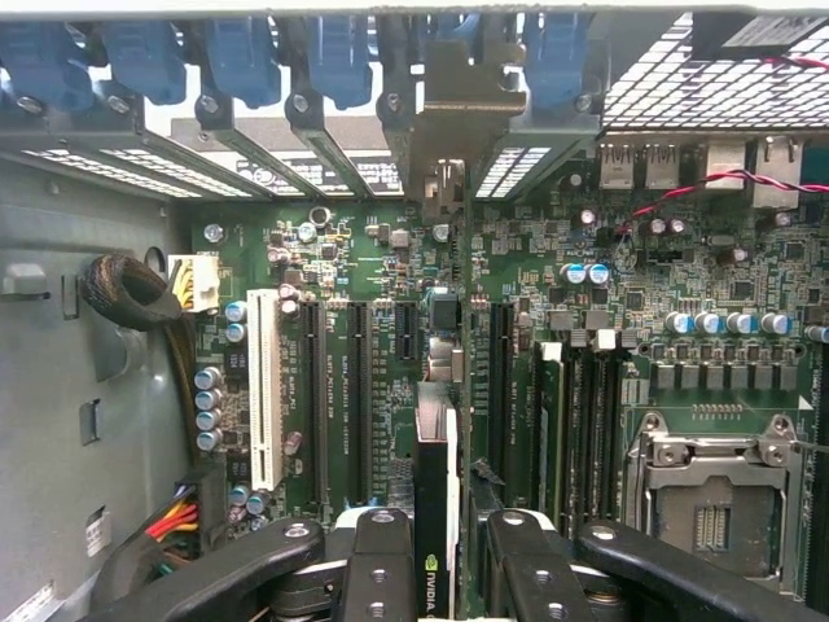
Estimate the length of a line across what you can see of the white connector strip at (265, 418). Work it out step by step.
Physical size ≈ 8.5 cm
Edge pixels: (262, 290), (267, 489)
Size in pixels = √((267 − 262)² + (489 − 290)²) = 199 px
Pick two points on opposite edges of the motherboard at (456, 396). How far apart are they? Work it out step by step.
Physical size ≈ 27.0 cm
Edge pixels: (201, 410), (818, 378)
Size in pixels = √((818 − 201)² + (410 − 378)²) = 618 px
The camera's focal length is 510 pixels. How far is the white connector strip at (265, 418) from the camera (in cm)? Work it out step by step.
Depth = focal length × physical size ÷ size in pixels = 510 × 8.5 ÷ 199 = 21.8 cm
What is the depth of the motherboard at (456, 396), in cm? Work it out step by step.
Depth = focal length × physical size ÷ size in pixels = 510 × 27.0 ÷ 618 = 22.3 cm
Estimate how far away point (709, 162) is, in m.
0.187
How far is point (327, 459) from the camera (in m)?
0.229
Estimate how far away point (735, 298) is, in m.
0.217
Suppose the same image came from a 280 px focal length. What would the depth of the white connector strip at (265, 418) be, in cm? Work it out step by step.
Depth = focal length × physical size ÷ size in pixels = 280 × 8.5 ÷ 199 = 12.0 cm
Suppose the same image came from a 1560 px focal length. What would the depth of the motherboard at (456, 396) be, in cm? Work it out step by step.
Depth = focal length × physical size ÷ size in pixels = 1560 × 27.0 ÷ 618 = 68.2 cm
